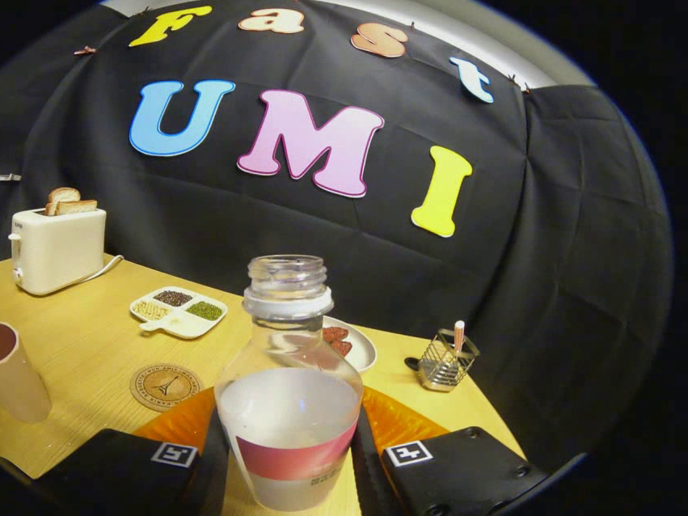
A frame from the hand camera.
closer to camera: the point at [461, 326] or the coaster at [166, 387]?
the coaster at [166, 387]
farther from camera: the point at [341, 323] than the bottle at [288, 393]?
yes
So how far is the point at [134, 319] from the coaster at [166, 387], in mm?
approx. 195 mm
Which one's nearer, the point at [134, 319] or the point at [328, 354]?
the point at [328, 354]
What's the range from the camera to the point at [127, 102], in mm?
approx. 484 mm
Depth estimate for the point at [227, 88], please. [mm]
approx. 555 mm
